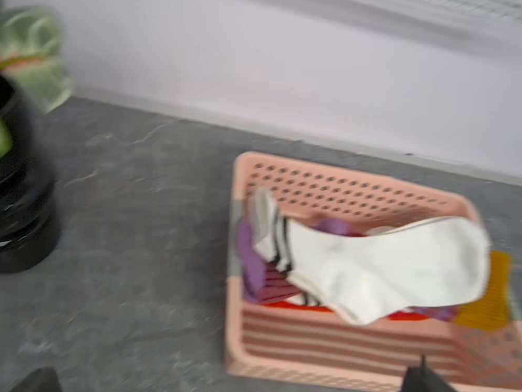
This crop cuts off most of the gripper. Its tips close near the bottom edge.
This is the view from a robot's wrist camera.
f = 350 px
Are my finger tips less than 20cm off from the mustard cuff at x=487, y=300? Write 1 for yes and 0 for no. 0
